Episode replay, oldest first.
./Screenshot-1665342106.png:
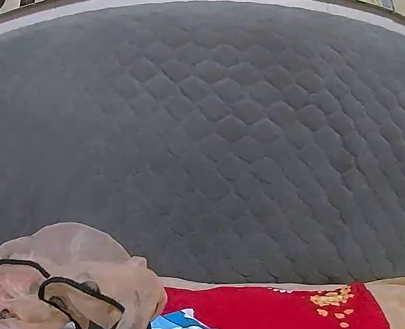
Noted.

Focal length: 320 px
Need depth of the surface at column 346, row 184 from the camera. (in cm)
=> 62.8
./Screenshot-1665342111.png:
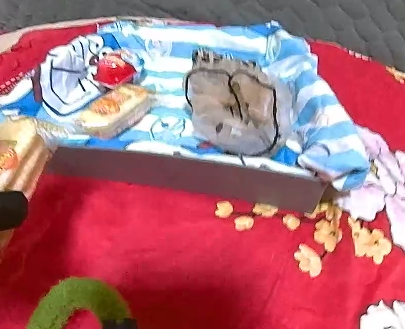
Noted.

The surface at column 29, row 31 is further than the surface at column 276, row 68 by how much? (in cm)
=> 17.4
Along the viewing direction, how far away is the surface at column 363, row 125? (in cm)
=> 33.5
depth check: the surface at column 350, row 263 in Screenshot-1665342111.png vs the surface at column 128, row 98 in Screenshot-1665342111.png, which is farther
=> surface at column 128, row 98 in Screenshot-1665342111.png
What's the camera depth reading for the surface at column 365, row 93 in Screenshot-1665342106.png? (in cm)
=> 62.8
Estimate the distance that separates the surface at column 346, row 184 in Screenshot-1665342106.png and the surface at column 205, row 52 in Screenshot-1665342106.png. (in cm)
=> 39.1
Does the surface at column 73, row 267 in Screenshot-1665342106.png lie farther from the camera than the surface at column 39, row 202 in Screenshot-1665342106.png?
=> No.
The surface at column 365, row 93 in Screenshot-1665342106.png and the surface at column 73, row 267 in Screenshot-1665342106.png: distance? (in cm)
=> 70.1
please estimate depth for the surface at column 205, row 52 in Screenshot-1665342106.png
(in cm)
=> 62.2
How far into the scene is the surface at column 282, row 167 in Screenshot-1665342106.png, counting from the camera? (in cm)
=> 62.3
